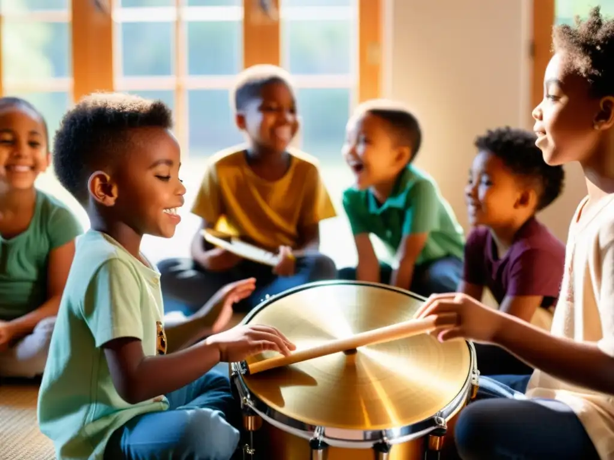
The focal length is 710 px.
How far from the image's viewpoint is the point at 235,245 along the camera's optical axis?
198 centimetres

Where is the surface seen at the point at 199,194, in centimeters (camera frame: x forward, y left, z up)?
(209, 32, 10)

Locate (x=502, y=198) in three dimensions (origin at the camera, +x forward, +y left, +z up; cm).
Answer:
(165, -45, 7)

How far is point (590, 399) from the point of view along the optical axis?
106cm

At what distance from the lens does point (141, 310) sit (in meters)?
1.09

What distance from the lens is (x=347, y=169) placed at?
2.73m

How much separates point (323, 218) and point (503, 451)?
1.12 metres

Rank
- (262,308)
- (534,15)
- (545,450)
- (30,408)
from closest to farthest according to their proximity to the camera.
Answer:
(545,450)
(262,308)
(30,408)
(534,15)

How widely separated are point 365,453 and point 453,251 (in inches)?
45.1

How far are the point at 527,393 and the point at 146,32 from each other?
189cm

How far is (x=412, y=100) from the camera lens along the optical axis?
94.2 inches

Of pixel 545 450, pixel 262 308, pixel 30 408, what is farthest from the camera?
pixel 30 408

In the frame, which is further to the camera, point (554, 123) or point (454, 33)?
point (454, 33)

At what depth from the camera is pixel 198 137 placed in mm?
2619

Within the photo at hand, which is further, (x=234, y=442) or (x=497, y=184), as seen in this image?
(x=497, y=184)

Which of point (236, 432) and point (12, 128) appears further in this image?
point (12, 128)

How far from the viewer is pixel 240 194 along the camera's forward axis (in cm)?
209

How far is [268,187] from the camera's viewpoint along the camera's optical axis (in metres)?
2.08

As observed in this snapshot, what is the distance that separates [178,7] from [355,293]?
5.24 ft

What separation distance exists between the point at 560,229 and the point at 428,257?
0.65 metres

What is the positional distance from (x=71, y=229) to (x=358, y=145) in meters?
0.81

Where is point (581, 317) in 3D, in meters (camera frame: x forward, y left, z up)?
(1.06, -0.41, -0.13)

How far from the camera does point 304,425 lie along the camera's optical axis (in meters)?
0.99
